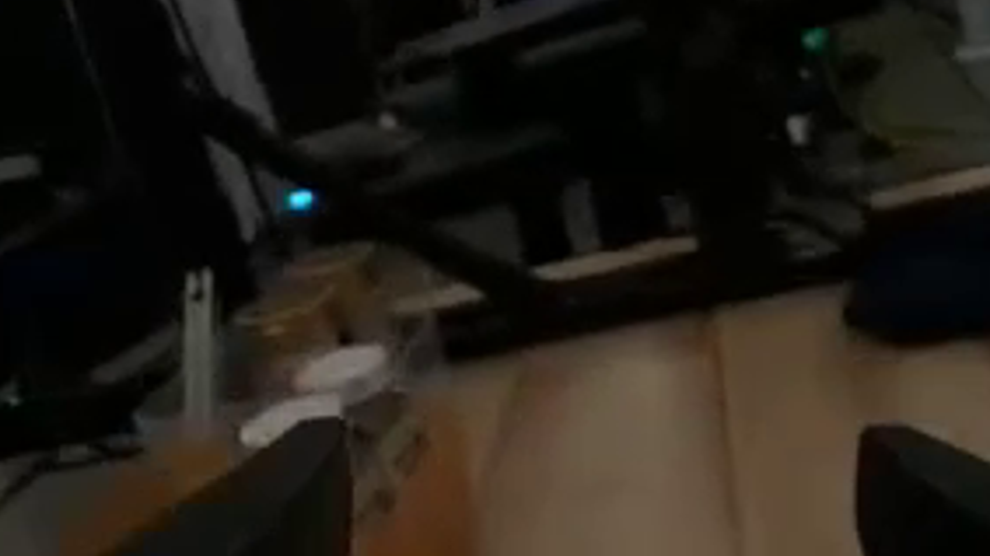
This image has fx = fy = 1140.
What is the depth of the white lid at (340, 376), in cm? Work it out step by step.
Physical span ≈ 4.4 cm
Edge pixels: (295, 384), (391, 368)
Span in the image = √((391 - 295)² + (384 - 368)²) = 97 px
Distance = focal length × physical span / span in the image = 1140 × 4.4 / 97 = 51.7 cm
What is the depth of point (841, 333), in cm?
67.6
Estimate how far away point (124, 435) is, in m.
0.836
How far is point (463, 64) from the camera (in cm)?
127.5
